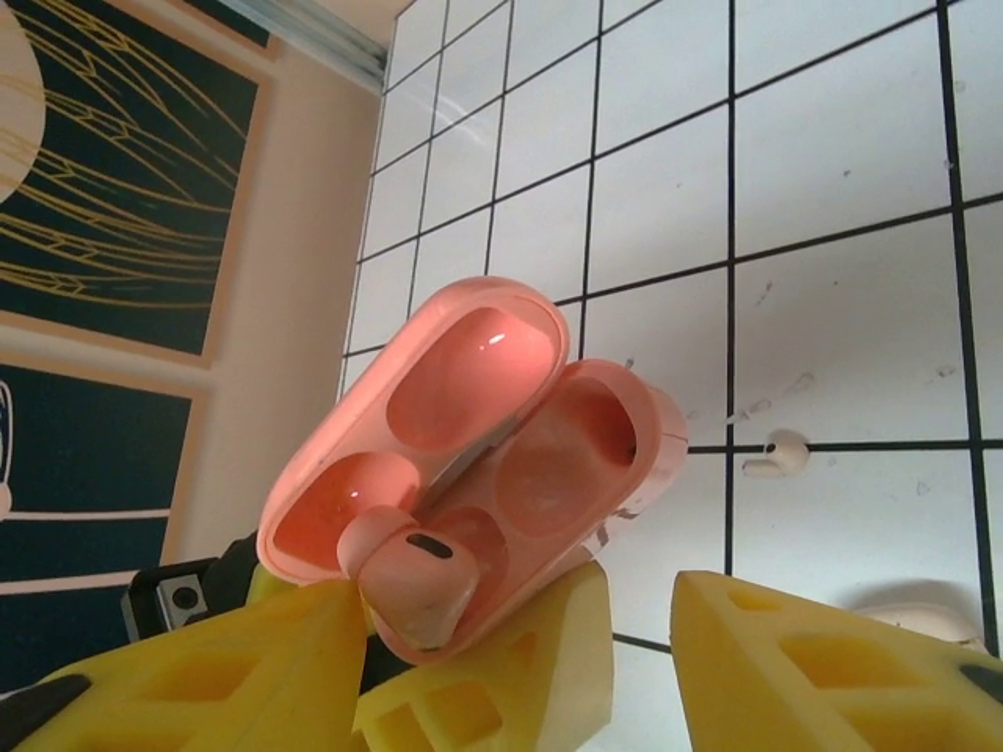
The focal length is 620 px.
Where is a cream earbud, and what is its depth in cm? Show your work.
Location: (778, 455)
Edges: (776, 430), (776, 475)
Size in pixels = 475 - 430 = 45 px
Actual size ≈ 2.1 cm
Distance from the camera = focal length · actual size / size in pixels = 620 · 2.1 / 45 = 28.9 cm
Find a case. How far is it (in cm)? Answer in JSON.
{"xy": [541, 433], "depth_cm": 10.4}
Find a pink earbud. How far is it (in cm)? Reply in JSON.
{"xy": [411, 583], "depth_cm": 8.6}
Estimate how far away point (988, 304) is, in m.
0.24
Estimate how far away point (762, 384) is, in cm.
30.2
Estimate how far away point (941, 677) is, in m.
0.06
